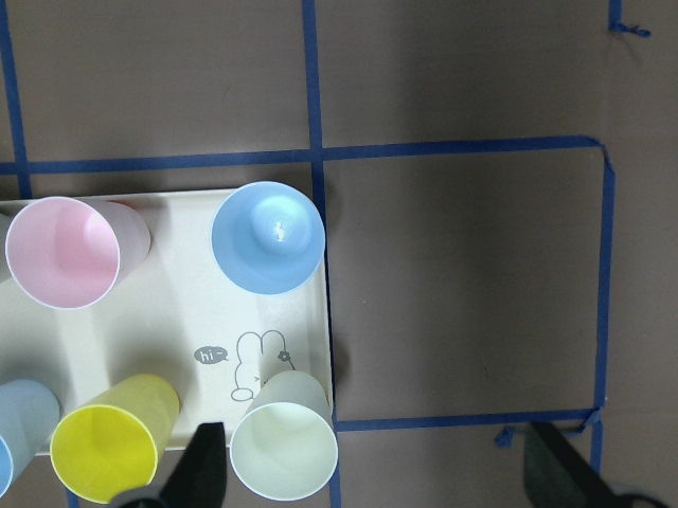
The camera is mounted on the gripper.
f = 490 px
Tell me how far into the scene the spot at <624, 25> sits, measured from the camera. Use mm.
~383 millimeters.
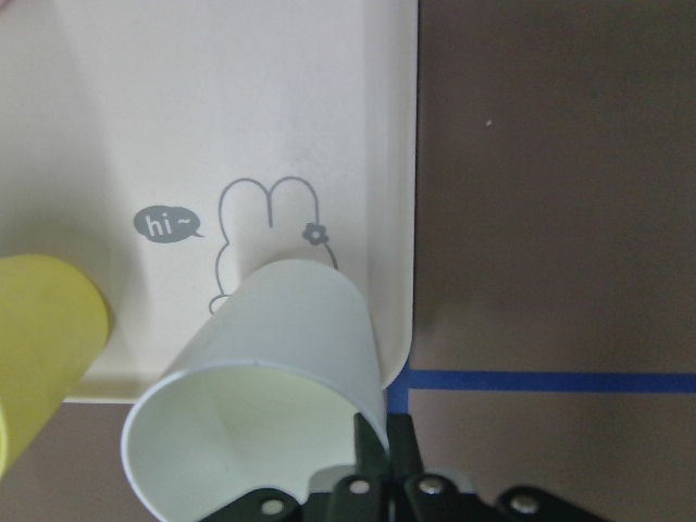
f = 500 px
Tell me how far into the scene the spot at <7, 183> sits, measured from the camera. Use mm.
~211 millimeters.
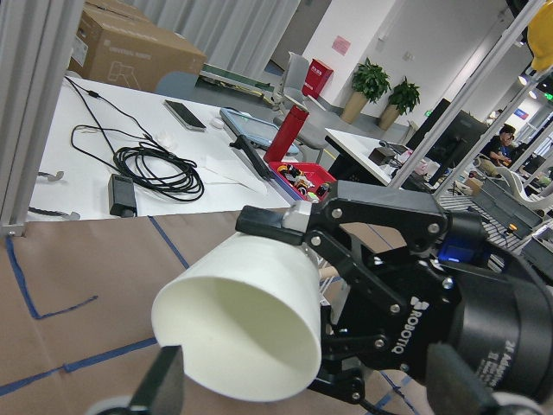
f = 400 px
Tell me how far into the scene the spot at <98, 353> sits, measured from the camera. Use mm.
~478 millimeters.
